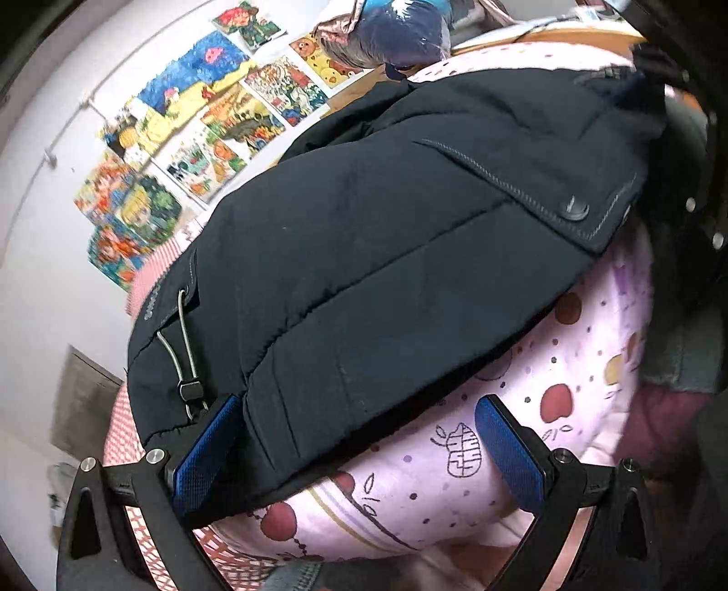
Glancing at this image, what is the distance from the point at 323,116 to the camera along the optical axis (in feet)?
3.482

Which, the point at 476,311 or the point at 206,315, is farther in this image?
the point at 206,315

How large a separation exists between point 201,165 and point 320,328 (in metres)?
1.244

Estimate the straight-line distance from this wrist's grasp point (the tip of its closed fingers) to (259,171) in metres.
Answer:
1.239

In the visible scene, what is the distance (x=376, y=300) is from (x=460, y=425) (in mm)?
60

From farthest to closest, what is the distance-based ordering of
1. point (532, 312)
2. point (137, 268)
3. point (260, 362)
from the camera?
point (137, 268), point (260, 362), point (532, 312)

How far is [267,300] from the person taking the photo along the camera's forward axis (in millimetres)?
99

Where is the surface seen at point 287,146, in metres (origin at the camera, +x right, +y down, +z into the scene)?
(-0.326, -0.768, 1.079)

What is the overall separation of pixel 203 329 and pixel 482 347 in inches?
4.24

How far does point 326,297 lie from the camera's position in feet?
0.314

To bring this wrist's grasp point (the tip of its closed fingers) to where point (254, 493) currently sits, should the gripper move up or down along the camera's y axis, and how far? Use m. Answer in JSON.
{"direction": "down", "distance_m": 0.030}

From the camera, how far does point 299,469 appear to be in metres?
0.085

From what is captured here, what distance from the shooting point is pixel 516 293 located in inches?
3.18

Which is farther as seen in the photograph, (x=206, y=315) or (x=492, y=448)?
(x=206, y=315)

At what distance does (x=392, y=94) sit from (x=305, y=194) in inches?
11.72

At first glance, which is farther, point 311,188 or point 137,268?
point 137,268

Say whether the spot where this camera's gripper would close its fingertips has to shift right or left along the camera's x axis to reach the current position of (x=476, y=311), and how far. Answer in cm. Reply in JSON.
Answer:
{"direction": "right", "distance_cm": 3.6}

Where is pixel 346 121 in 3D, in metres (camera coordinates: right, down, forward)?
(-0.016, -0.248, 0.295)

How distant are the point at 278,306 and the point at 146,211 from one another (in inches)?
49.21

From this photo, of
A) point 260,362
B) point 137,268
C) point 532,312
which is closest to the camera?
point 532,312

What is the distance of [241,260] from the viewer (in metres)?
0.107

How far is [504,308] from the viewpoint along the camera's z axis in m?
0.080

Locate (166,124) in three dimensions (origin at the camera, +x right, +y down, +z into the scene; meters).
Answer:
(-0.815, -0.808, 0.763)

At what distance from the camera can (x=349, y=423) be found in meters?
0.079

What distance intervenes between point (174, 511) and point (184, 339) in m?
0.081

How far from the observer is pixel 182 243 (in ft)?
1.832

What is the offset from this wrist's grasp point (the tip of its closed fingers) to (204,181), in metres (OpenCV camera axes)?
(-0.661, -0.608, 0.836)
